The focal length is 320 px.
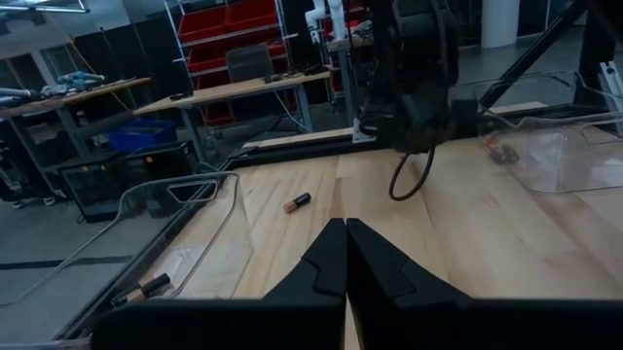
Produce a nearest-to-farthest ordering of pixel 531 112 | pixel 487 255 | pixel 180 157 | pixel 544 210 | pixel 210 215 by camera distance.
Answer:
pixel 487 255, pixel 544 210, pixel 210 215, pixel 531 112, pixel 180 157

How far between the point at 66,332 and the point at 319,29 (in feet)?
9.22

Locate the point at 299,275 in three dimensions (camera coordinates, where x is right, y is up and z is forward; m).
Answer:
(-0.003, -0.020, 0.065)

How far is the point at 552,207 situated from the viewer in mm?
391

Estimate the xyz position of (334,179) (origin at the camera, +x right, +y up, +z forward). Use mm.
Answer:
(38, -3, 586)

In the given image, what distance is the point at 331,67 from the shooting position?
280.7 cm

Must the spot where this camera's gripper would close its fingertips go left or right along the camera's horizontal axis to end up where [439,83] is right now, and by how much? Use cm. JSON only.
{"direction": "right", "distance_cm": 14.6}

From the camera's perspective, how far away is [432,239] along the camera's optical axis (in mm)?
381

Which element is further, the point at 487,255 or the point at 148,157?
the point at 148,157

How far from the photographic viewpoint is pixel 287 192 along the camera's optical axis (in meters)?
0.58

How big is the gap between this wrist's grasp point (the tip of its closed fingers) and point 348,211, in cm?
37.1

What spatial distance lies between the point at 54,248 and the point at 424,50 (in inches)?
119.69

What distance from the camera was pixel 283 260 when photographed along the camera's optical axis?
0.40 meters

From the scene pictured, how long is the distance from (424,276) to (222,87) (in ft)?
11.48

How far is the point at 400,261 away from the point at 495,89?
64.7 cm

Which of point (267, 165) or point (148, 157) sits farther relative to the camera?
point (148, 157)

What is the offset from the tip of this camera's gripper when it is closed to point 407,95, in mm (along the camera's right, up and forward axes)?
(109, 124, 291)

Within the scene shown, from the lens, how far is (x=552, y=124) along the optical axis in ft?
1.94

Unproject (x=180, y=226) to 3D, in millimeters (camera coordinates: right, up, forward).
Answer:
(-223, -81, 527)

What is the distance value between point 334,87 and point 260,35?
1.08m

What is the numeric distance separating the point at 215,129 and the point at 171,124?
1.651 ft

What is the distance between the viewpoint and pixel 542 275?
0.988ft

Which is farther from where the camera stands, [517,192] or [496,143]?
[496,143]

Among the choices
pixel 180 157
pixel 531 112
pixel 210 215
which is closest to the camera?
pixel 210 215

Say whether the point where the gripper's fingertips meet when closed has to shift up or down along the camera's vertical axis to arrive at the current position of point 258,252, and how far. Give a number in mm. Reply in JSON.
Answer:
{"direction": "down", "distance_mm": 82}

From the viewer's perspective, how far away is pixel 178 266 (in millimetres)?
426

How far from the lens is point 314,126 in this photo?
10.763ft
